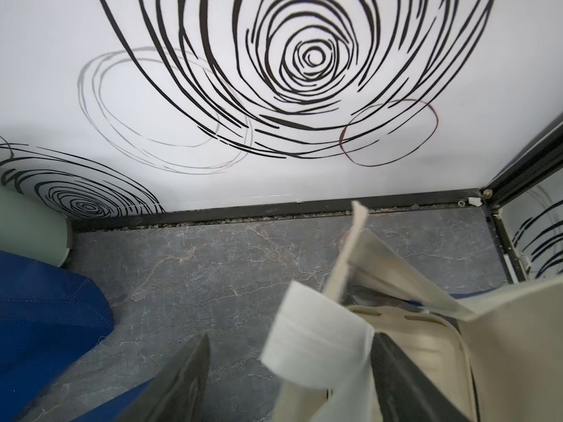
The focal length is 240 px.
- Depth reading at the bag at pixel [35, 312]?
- 11.7 inches
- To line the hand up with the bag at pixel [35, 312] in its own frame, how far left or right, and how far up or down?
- 12.7 inches to the left and 6.0 inches down
